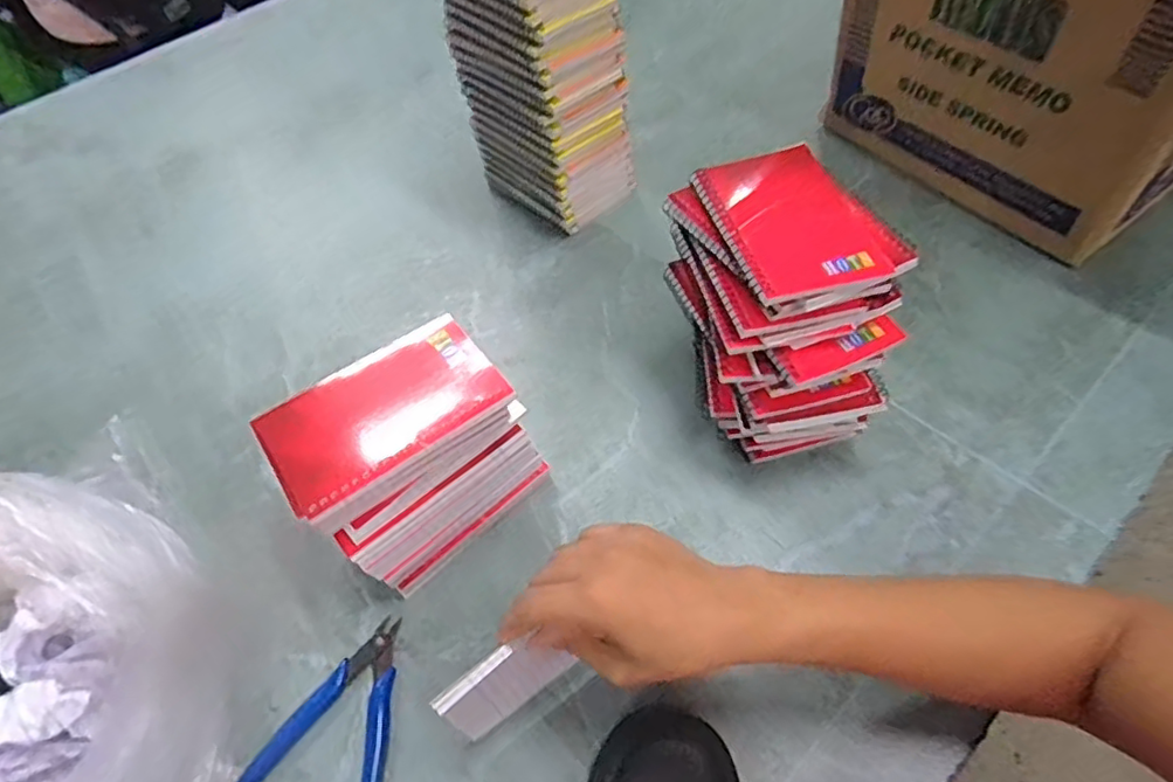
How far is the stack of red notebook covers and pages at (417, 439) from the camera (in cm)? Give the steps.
Edges: (296, 517), (516, 393)
Actual size: about 16.7 cm
Size in pixels = sqrt((516 - 296)^2 + (517 - 393)^2) = 253 px
Focal length: about 680 px
Depth = focal length * actual size / size in pixels = 680 * 16.7 / 253 = 44.9 cm
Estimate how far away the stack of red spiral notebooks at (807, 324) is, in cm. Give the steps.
Edges: (790, 146), (790, 455)
Actual size: about 21.4 cm
Size in pixels = 455 - 146 = 309 px
Depth = focal length * actual size / size in pixels = 680 * 21.4 / 309 = 47.1 cm
